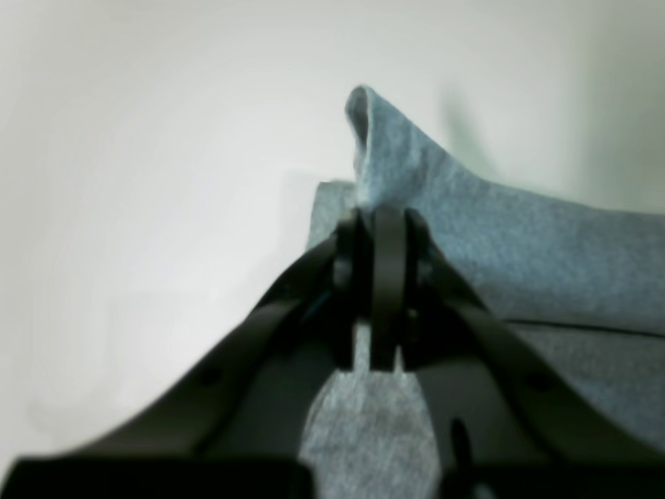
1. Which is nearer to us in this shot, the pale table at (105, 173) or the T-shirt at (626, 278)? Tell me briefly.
That would be the T-shirt.
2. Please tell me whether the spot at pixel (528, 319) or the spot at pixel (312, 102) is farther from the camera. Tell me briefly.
The more distant is the spot at pixel (312, 102).
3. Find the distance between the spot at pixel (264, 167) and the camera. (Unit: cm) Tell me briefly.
21.1 centimeters from the camera.
